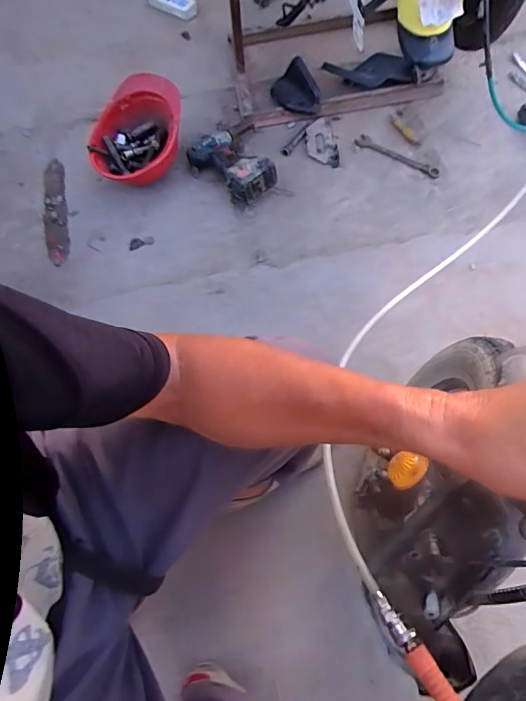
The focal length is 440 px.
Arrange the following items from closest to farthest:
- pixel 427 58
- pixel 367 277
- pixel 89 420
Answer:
pixel 89 420
pixel 427 58
pixel 367 277

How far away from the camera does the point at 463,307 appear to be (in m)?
1.00

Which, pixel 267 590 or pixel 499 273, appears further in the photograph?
pixel 499 273

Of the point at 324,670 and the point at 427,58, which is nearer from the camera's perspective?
the point at 324,670

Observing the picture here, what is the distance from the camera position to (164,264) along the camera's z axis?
1123 millimetres

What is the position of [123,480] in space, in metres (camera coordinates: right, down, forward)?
(-0.153, 0.141, 0.483)

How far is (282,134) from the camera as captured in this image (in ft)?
4.10

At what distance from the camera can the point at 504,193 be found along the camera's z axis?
1158 mm

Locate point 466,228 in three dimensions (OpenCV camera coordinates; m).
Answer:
(0.513, -0.307, 1.117)

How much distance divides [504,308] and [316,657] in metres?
0.81

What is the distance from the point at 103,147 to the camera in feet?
3.83

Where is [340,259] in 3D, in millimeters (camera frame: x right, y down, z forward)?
(190, -223, 1083)

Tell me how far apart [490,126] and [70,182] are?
1.19 meters

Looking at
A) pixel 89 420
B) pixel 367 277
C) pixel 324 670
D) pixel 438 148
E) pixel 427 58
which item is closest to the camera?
pixel 89 420

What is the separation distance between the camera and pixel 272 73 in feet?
4.83

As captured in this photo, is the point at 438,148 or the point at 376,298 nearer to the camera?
the point at 376,298

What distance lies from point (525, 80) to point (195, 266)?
111.6 centimetres

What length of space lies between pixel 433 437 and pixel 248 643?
2.286 ft

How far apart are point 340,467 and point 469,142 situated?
0.99 metres

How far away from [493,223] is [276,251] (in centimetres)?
55.5

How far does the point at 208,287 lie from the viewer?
3.513 ft

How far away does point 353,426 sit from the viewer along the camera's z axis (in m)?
0.31

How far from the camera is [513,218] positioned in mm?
1135
